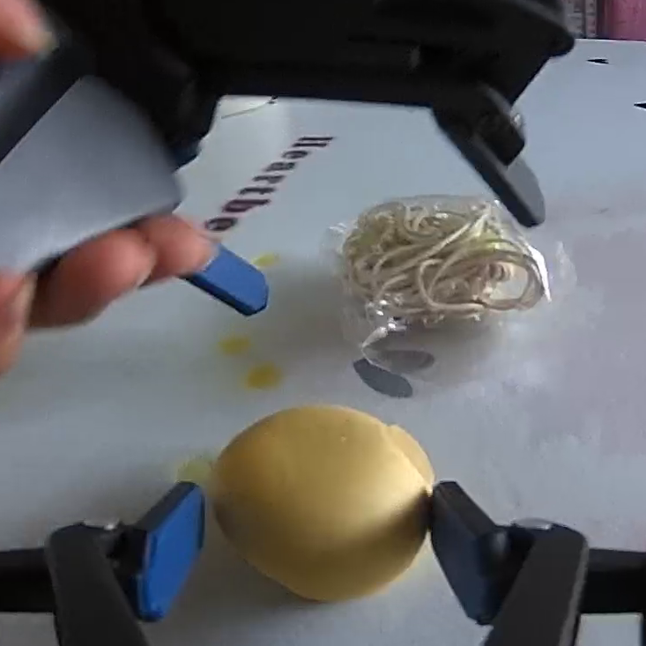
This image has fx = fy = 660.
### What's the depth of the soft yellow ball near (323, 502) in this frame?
approximately 15 cm

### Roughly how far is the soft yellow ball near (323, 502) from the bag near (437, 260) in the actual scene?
approximately 12 cm

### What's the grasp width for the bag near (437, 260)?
approximately 7 cm

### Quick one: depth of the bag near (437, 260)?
approximately 24 cm

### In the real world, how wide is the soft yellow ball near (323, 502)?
approximately 5 cm

